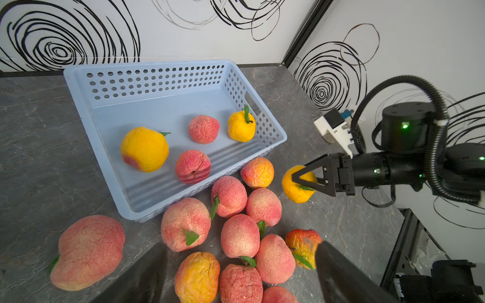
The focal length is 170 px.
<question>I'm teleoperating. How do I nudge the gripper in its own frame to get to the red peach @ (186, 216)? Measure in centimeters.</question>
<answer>7.9 to the left, 9.8 down, 11.7 forward</answer>
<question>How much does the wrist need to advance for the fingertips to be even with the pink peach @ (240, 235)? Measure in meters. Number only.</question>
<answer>0.117</answer>
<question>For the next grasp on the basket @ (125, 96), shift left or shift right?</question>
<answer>left</answer>
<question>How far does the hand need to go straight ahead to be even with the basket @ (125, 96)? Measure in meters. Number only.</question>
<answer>0.298</answer>
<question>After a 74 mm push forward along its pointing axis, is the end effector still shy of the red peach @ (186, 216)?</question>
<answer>yes</answer>
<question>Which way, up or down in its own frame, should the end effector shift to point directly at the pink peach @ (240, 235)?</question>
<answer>down</answer>
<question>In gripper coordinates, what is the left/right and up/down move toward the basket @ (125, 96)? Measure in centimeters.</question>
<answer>23.7 to the left, 2.8 up</answer>
